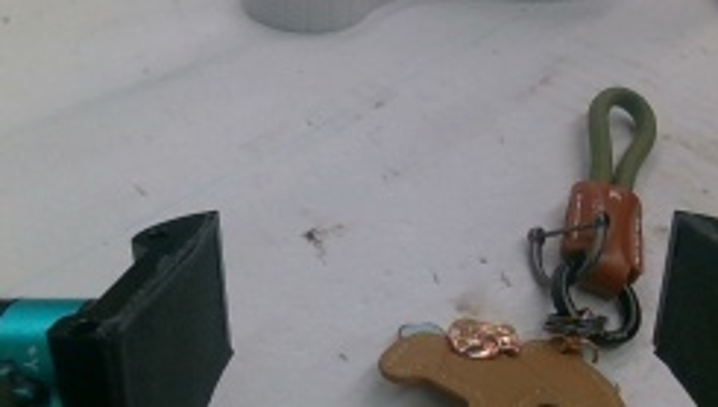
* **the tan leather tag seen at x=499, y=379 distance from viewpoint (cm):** 14.7
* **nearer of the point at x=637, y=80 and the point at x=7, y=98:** point at x=7, y=98
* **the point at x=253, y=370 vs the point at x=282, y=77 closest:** point at x=253, y=370
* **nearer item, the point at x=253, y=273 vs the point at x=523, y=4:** point at x=253, y=273
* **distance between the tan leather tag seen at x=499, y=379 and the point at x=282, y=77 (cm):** 15.5
